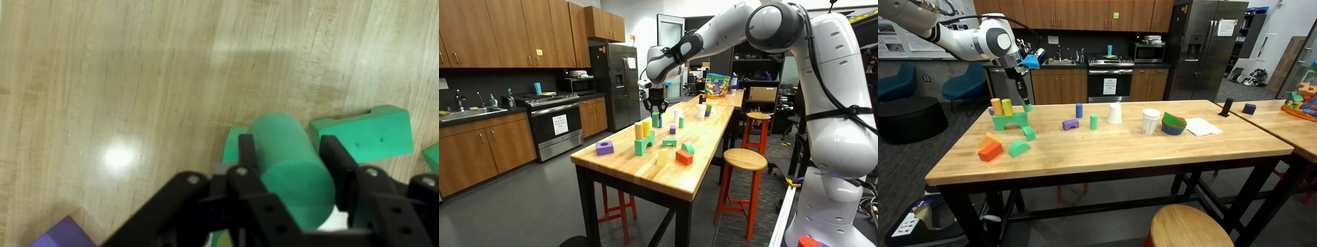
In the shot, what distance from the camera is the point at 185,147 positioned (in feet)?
1.064

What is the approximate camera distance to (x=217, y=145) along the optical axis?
0.321m

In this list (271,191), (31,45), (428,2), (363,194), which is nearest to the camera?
(363,194)

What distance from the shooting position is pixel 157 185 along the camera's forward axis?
0.335m

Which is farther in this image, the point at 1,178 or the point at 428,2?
the point at 1,178

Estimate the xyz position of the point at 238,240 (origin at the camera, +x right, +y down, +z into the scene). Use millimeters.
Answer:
(6, 41, 111)

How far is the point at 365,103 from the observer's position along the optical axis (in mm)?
295

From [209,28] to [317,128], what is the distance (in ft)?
0.448

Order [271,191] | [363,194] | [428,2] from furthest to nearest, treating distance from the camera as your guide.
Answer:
[428,2]
[271,191]
[363,194]

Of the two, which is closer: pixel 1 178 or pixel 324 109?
pixel 324 109

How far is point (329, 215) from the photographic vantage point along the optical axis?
14.0cm

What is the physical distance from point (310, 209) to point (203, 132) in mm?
191

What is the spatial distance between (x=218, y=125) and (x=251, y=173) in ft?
0.636

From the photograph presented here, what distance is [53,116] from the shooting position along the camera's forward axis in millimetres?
335

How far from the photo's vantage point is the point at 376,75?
0.953 feet

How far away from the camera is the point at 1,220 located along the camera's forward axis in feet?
1.189

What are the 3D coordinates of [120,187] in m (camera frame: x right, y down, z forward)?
(-0.104, 0.067, 0.340)

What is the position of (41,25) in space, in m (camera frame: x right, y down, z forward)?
(-0.176, -0.097, 0.321)

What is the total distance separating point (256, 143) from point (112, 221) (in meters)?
0.248

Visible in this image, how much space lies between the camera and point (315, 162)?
137mm

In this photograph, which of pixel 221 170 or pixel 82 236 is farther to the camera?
pixel 82 236

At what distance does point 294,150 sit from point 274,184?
0.018 metres

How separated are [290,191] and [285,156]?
16mm
